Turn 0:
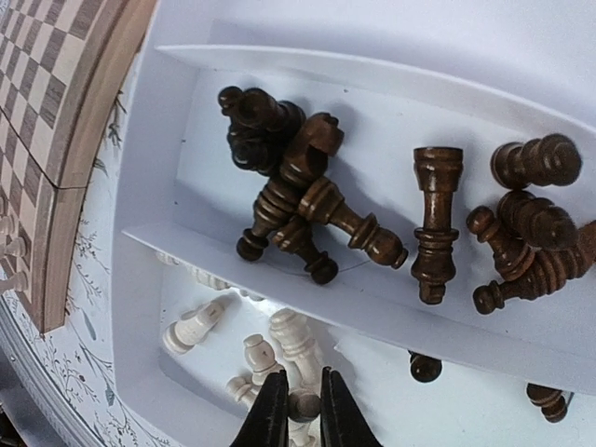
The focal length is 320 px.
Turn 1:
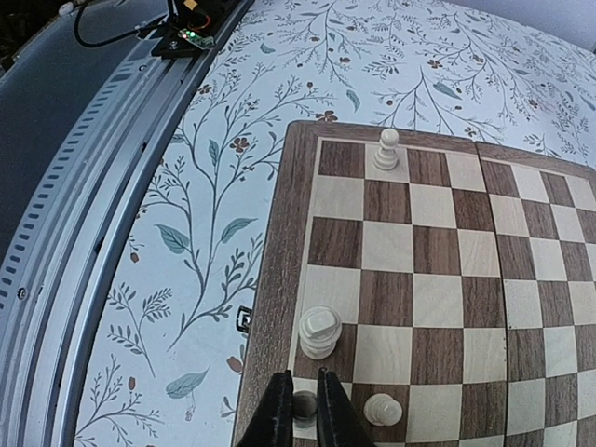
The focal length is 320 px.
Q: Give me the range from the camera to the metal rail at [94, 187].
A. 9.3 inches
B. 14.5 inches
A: A
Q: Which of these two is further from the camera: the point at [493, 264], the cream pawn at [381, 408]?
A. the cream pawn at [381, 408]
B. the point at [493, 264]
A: B
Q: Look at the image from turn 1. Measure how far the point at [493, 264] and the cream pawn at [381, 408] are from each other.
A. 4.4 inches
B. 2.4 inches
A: A
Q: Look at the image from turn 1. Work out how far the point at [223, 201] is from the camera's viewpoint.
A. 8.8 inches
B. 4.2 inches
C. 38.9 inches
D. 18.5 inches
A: A
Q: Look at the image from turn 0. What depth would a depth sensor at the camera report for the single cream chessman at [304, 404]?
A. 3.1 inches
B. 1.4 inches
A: A
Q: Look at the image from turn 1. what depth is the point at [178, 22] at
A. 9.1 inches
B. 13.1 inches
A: B
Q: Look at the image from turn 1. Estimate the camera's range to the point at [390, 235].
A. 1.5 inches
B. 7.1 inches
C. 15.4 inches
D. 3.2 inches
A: B
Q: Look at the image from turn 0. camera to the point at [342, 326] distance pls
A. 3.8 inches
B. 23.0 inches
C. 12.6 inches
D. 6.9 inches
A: A
